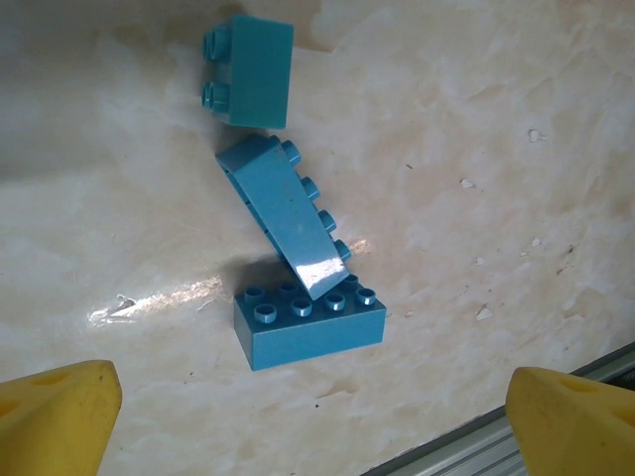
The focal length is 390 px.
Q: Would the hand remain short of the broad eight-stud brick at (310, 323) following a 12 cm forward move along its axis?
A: No
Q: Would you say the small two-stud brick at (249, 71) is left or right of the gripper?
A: left
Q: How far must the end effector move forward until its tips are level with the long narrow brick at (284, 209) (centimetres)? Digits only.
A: 6.3
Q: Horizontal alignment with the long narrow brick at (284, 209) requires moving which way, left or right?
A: left
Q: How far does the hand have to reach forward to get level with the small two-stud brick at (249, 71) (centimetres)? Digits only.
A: 6.1
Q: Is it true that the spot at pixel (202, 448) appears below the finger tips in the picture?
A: Yes
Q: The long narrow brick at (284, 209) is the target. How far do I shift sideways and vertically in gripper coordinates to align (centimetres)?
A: 1.1 left and 2.0 up
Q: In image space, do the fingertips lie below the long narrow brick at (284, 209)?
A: Yes
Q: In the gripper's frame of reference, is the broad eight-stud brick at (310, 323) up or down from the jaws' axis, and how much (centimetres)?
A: 3.1 down
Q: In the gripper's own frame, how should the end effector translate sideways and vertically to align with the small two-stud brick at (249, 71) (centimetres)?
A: 2.0 left and 6.6 up
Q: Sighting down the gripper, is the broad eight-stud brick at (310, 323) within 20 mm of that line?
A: No
